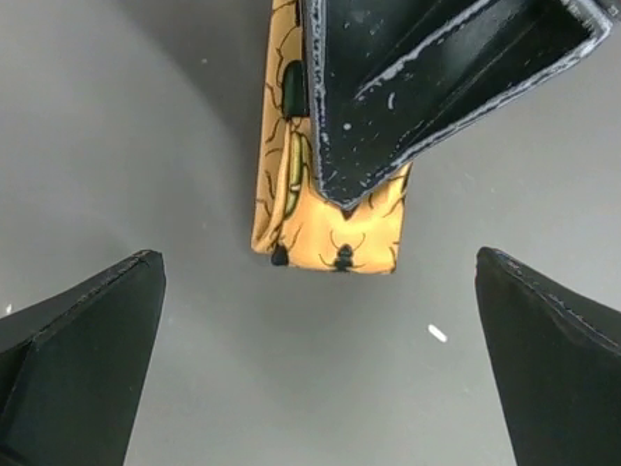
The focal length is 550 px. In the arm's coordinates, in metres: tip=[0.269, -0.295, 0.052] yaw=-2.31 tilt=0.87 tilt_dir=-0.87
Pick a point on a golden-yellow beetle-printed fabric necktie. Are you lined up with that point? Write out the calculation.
Golden-yellow beetle-printed fabric necktie: at (302, 230)
Where the gripper would land, going straight down: (307, 253)
Offset right in the image ≈ -0.001 m
Offset up in the image ≈ 0.007 m
Image right, in the arm's axes = (cos(yaw), sin(yaw)) = (cos(-2.31), sin(-2.31)) = (-0.674, -0.739)
Image up, in the arm's axes = (-sin(yaw), cos(yaw)) = (0.739, -0.674)
Move = offset right · image right + offset up · image up = -0.001 · (-0.674, -0.739) + 0.007 · (0.739, -0.674) = (0.006, -0.004) m
Goal = tip + move = (0.269, -0.295) + (0.006, -0.004) = (0.275, -0.299) m
Length of the move = √(0.006² + (-0.004)²) = 0.007 m
Lined up (within 0.02 m)? 0.007 < 0.02, so yes
